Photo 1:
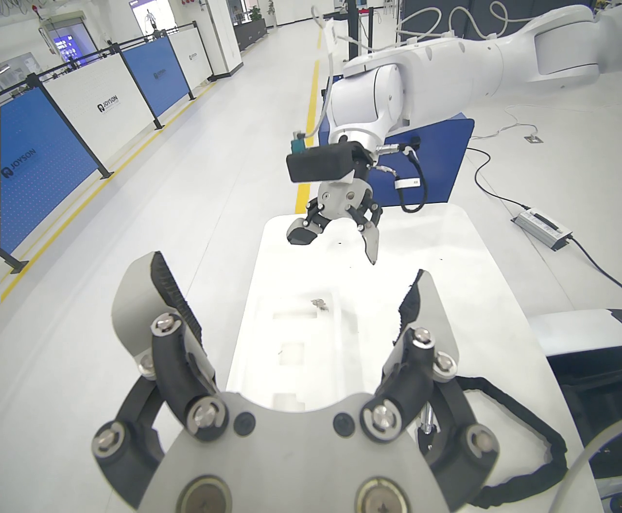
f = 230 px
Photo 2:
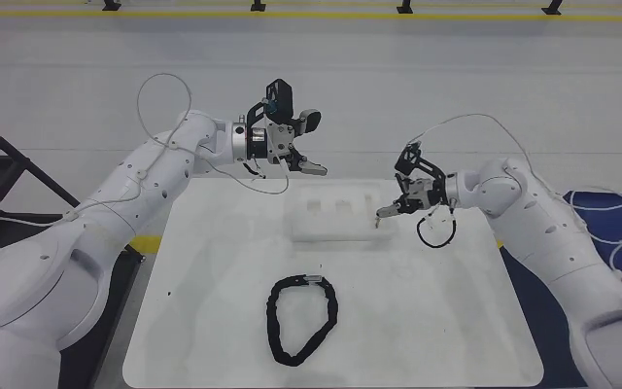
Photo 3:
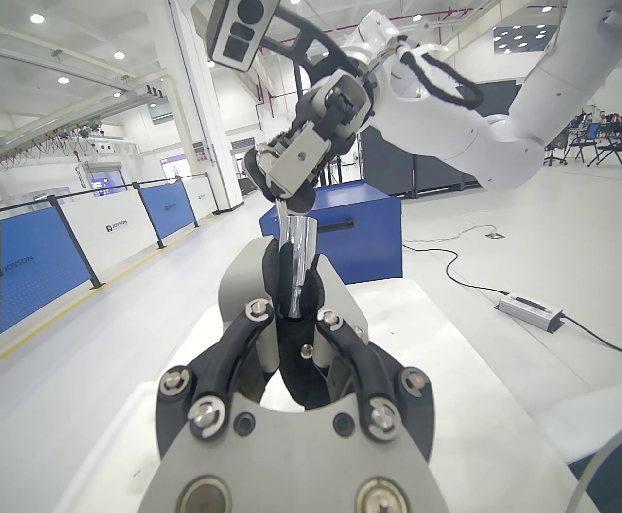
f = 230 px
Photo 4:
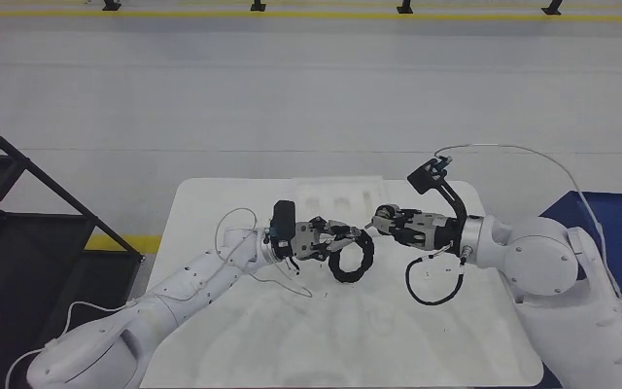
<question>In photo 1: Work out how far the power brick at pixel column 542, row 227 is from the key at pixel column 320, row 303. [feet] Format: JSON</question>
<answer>{"estimate_ft": 5.0}</answer>
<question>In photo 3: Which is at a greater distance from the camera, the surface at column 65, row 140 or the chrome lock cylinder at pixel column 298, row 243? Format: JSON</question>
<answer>{"estimate": "surface at column 65, row 140"}</answer>
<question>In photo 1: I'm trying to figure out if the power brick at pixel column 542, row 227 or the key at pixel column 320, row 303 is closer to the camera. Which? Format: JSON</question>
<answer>{"estimate": "key"}</answer>
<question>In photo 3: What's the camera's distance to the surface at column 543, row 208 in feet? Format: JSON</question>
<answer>{"estimate_ft": 8.3}</answer>
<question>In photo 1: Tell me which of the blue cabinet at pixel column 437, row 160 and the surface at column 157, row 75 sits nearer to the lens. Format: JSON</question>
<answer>{"estimate": "blue cabinet at pixel column 437, row 160"}</answer>
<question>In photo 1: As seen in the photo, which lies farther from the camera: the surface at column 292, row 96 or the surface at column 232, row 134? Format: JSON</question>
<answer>{"estimate": "surface at column 292, row 96"}</answer>
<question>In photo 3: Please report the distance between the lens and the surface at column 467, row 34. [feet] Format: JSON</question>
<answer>{"estimate_ft": 17.4}</answer>
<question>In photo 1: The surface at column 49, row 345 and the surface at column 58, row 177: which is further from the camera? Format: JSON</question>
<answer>{"estimate": "surface at column 58, row 177"}</answer>
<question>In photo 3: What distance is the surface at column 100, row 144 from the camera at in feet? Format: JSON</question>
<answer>{"estimate_ft": 18.6}</answer>
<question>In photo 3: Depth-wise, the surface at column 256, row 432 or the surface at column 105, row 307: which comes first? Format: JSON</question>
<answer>{"estimate": "surface at column 256, row 432"}</answer>
